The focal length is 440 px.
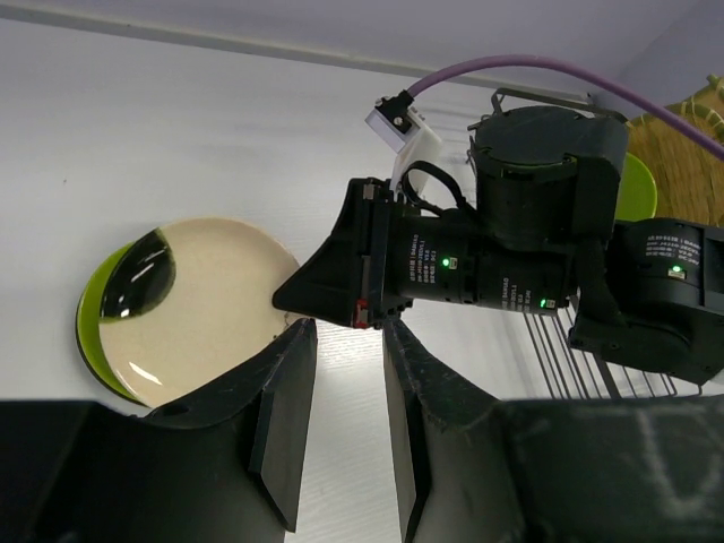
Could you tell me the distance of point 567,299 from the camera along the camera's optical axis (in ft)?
0.806

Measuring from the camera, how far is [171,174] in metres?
0.434

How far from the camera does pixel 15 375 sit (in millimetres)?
316

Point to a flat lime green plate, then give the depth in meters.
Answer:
(93, 328), 0.332 meters

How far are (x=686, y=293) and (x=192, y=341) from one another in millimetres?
339

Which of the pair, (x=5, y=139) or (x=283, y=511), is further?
(x=5, y=139)

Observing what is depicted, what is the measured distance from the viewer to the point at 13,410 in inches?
1.32

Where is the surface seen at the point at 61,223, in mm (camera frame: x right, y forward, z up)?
(-260, 374, 47)

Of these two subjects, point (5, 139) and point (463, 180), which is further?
point (463, 180)

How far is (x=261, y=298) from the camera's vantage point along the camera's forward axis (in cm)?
39.2

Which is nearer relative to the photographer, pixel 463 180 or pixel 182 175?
pixel 182 175

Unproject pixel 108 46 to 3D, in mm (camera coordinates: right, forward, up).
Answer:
(-279, 475, 251)

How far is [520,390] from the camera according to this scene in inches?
18.87

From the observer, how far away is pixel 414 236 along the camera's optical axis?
27.1 centimetres

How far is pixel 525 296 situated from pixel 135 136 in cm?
40.1

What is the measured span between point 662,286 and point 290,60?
532mm

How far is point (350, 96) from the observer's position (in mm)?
587

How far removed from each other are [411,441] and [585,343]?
7.46 inches
